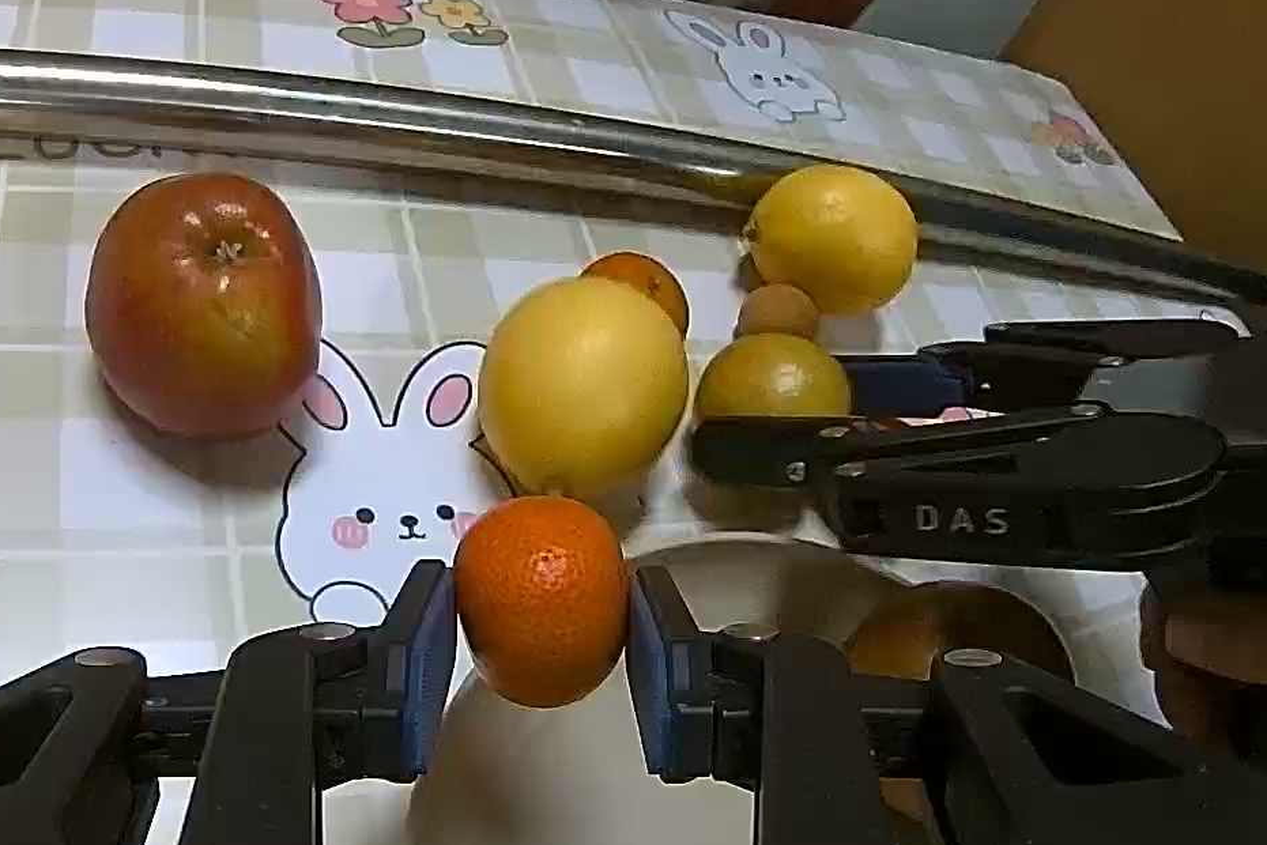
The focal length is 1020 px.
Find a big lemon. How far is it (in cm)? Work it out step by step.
Position in the image: (587, 369)
Edges: (479, 387), (687, 387)
Span in the image = 687 − 479 = 208 px
Physical span ≈ 5.3 cm
Depth = focal length × physical span ÷ span in the image = 1020 × 5.3 ÷ 208 = 26.0 cm
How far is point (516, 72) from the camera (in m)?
0.41
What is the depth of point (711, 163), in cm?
36.1
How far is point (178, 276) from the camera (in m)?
0.22
